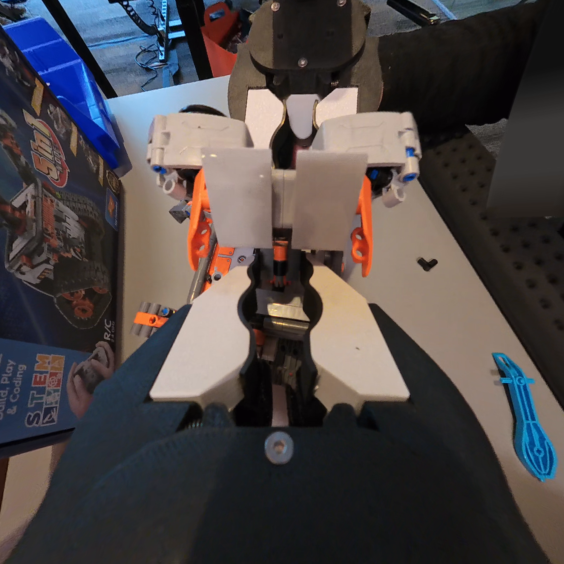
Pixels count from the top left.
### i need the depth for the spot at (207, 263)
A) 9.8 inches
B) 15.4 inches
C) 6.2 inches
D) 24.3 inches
C

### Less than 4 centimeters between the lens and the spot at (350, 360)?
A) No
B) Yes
A

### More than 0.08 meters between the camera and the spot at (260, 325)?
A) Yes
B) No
A

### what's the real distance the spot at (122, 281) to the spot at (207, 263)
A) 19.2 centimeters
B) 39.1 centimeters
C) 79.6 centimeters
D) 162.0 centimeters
A

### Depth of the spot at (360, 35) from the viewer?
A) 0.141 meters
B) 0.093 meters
A

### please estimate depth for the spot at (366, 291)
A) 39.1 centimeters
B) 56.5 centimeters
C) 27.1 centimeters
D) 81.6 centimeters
C

